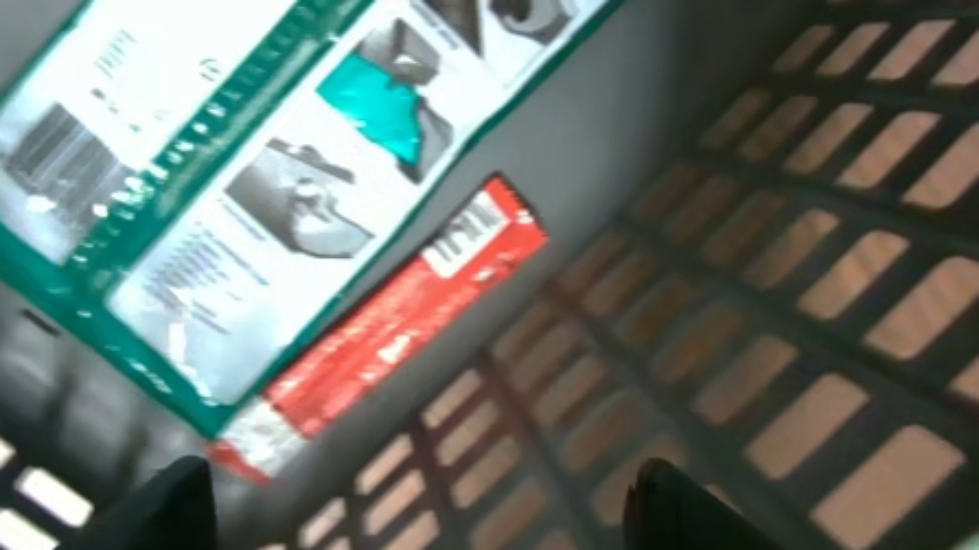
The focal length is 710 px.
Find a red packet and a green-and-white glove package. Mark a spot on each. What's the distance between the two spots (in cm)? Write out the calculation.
Red packet: at (399, 331), depth ≈ 27.4 cm
Green-and-white glove package: at (303, 71), depth ≈ 24.5 cm
Gap across the image ≈ 9.9 cm
Depth gap = 27.4 - 24.5 = 2.9 cm
Distance = √(gap across the image² + depth gap²) = √(9.9² + 2.9²) = 10.3 cm
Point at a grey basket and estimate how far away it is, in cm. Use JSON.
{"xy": [936, 180], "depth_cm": 17.4}
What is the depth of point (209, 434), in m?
0.278
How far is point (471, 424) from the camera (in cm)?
24.4
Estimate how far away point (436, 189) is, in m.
0.263
